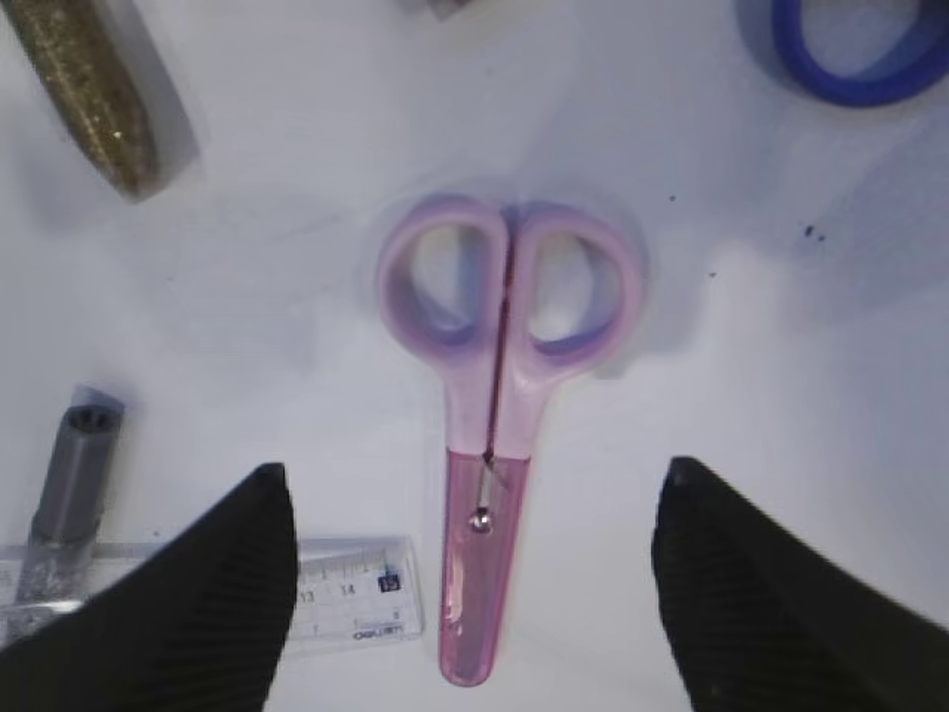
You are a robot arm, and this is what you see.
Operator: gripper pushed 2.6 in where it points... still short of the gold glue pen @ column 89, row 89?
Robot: No.
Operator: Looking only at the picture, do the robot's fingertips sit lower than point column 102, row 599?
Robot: No.
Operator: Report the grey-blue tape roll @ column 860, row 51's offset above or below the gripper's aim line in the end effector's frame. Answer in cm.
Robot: It's 6.4 cm up.
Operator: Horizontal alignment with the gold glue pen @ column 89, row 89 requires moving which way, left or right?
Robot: Should be left.
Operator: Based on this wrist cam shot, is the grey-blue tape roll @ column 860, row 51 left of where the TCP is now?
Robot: No.
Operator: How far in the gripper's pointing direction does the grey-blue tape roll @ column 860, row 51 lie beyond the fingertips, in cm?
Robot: 3.3 cm.
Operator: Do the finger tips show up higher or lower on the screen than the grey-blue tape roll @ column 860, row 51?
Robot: The finger tips are lower in the 2D image.
